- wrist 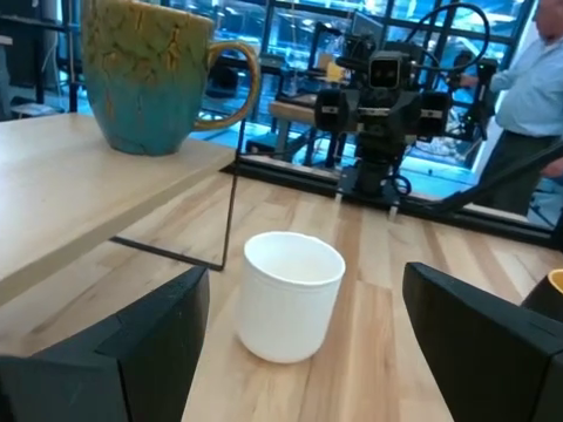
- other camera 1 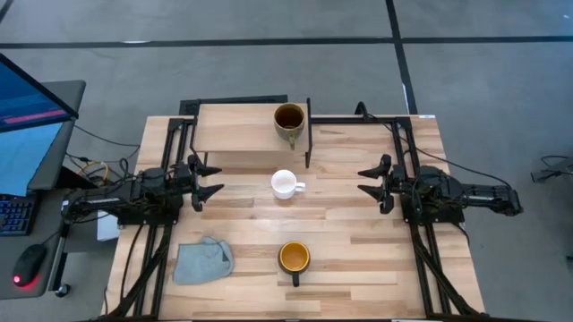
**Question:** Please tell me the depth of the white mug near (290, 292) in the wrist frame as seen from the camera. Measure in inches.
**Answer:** Somewhere near 11.4 inches.

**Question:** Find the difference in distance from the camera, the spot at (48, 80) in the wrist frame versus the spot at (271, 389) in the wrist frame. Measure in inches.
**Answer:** Something like 121.0 inches.

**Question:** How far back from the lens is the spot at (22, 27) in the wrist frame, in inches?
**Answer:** Close to 123.3 inches.

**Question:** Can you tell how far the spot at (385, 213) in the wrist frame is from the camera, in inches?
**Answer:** That's 29.1 inches.

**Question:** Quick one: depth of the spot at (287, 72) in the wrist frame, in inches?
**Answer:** That's 124.8 inches.

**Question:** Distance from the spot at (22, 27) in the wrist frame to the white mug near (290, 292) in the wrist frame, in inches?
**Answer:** Around 155.2 inches.

